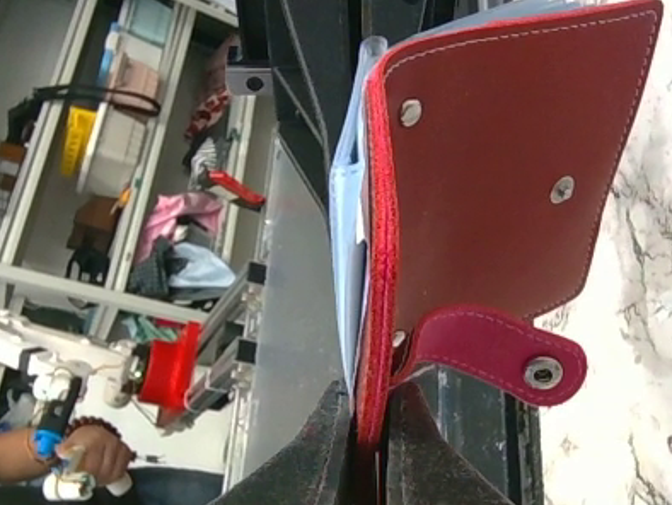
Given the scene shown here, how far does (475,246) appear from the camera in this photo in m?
0.17

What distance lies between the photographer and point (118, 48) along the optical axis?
8.453 ft

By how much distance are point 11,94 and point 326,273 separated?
211.0 centimetres

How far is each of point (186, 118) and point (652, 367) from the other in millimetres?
2709

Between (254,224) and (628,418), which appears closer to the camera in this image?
(628,418)

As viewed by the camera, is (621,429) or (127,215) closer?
(621,429)

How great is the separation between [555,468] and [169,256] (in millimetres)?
1992

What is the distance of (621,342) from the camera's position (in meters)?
0.30

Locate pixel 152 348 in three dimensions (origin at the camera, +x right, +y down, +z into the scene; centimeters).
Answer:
(-30.1, 16.1, 113.3)

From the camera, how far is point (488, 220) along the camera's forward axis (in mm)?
170

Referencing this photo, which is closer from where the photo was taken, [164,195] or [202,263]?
[202,263]

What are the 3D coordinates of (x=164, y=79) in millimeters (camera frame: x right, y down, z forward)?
(-620, -628, 2589)

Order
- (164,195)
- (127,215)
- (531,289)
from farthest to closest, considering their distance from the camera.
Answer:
(164,195) > (127,215) > (531,289)

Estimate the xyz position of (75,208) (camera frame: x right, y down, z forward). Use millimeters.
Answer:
(-902, -146, 2459)

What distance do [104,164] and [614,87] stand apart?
234.4cm

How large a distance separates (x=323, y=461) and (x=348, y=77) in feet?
0.40

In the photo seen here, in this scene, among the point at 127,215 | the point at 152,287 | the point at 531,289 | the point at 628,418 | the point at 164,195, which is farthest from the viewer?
the point at 164,195

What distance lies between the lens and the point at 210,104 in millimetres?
2887

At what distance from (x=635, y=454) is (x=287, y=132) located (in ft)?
0.65

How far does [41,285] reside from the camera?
6.712 feet

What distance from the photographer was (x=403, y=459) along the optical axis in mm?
96

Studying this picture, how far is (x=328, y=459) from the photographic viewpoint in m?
0.10

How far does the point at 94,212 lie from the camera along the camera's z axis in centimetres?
243.7
